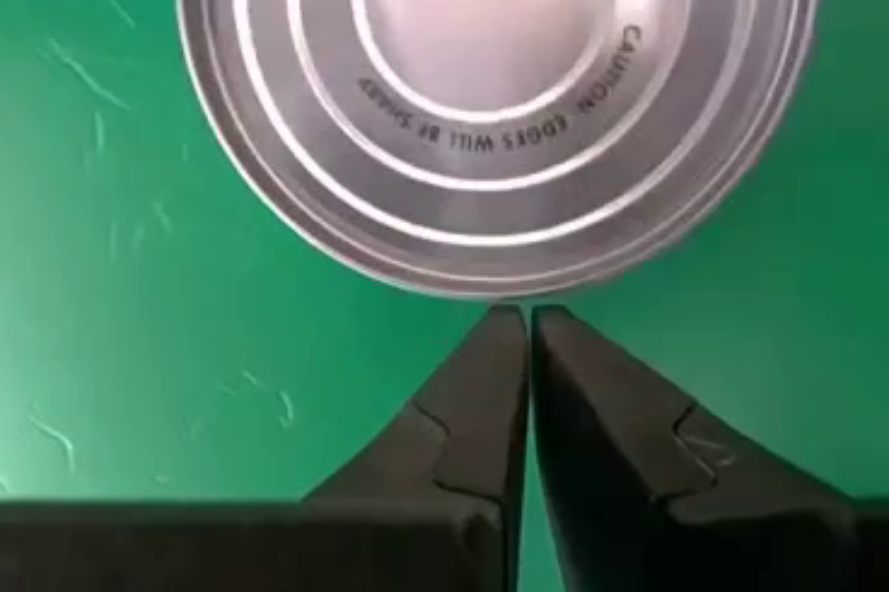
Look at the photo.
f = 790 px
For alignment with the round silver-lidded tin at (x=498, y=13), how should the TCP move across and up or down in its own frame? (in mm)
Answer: 4 millimeters left, then 42 millimeters up.
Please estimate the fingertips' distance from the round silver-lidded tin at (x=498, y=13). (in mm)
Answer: About 47 millimeters.
